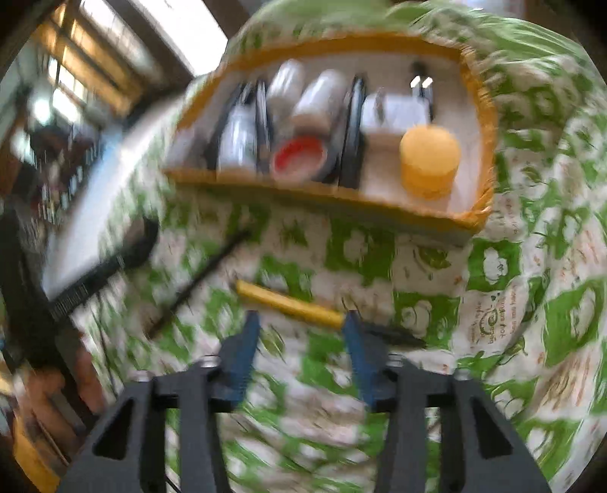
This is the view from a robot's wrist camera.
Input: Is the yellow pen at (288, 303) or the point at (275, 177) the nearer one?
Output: yellow pen at (288, 303)
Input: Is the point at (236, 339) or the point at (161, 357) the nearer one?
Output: point at (236, 339)
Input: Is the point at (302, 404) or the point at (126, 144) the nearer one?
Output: point at (302, 404)
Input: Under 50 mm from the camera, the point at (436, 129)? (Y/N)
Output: N
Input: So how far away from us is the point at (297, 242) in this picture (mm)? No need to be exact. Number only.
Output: 160
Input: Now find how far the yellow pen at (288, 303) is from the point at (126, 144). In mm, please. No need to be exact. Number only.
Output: 2646
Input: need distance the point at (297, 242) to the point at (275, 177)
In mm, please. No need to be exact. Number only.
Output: 52
